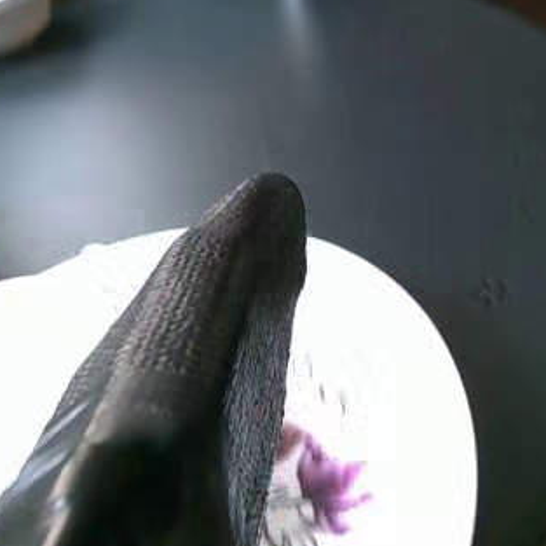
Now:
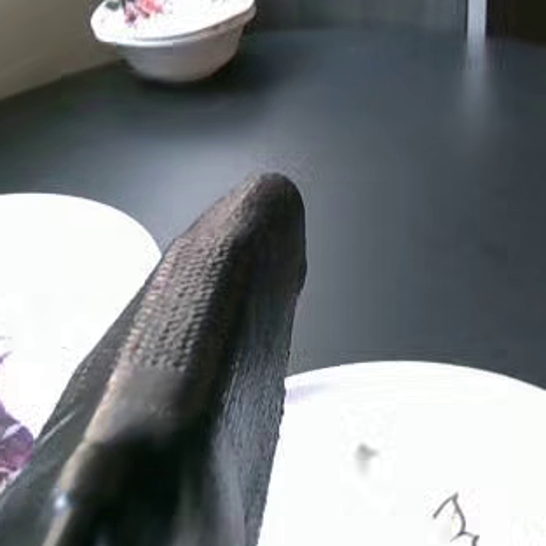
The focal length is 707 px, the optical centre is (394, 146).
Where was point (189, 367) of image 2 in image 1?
on the gripper
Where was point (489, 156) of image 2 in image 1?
[278, 74]
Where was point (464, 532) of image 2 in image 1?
hidden
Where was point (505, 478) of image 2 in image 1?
hidden
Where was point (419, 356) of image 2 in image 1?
hidden
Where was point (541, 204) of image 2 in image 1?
[317, 106]
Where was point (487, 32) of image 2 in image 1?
out of view
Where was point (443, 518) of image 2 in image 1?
hidden
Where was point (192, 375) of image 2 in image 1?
on the gripper
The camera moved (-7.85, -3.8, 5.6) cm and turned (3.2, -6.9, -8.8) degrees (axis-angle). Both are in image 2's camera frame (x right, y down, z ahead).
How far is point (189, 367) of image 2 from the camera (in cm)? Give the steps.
Same point in image 1: it moves with the camera, so can't triangulate
Estimated depth ≈ 6.0 cm
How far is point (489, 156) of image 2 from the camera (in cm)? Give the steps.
Same point in image 1: (278, 74)
Lens distortion: small
Without the rotation = (278, 74) rotated by (-3.2, 6.9, 8.8) degrees = (373, 104)
Shift in x = 373 - 489 = -116 px
Pixels from centre = 373 - 394 = -21 px
Depth = (focal length · move right - pixels from centre · move ahead) / shift = (707 · (-7.85) - (-21) · 5.6) / (-116) = (-5549.95 - (-117.6)) / (-116) = -5432.35 / (-116) = 46.8 cm
